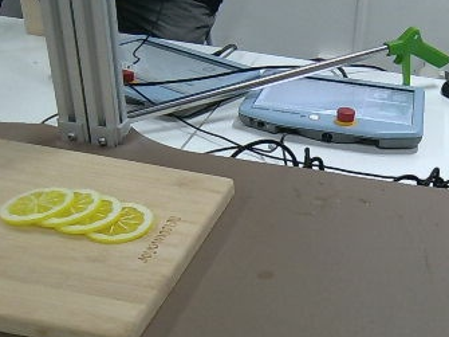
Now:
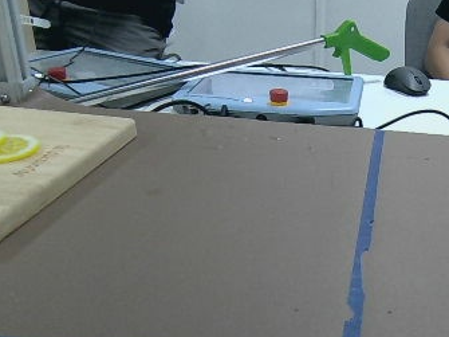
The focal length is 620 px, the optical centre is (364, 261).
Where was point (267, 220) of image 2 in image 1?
[375, 319]
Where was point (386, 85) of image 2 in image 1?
[444, 93]
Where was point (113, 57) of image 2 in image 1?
[175, 50]
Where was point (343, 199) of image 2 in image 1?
[442, 292]
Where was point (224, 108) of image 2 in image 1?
[291, 124]
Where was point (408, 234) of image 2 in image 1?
out of view
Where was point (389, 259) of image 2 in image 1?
out of view
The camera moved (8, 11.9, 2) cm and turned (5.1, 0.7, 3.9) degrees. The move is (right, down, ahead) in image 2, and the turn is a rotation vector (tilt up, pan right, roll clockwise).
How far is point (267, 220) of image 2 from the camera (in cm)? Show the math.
Same point in image 1: (375, 319)
Lens distortion: small
Without the rotation = (375, 319) rotated by (-5.1, -0.7, -3.9) degrees = (373, 375)
Disparity in y = 375 - 220 = 155 px
Pixels from centre = 375 - 261 = 114 px
Depth = (focal length * move down - pixels from centre * move ahead) / disparity = (620 * 11.9 - 114 * 2) / 155 = (7378 - 228) / 155 = 7150 / 155 = 46.1 cm
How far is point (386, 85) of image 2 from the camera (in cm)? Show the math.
Same point in image 1: (444, 93)
Lens distortion: small
Without the rotation = (444, 93) rotated by (-5.1, -0.7, -3.9) degrees = (425, 146)
Disparity in y = 146 - 85 = 61 px
Pixels from centre = 146 - 261 = -115 px
Depth = (focal length * move down - pixels from centre * move ahead) / disparity = (620 * 11.9 - (-115) * 2) / 61 = (7378 - (-230)) / 61 = 7608 / 61 = 124.7 cm
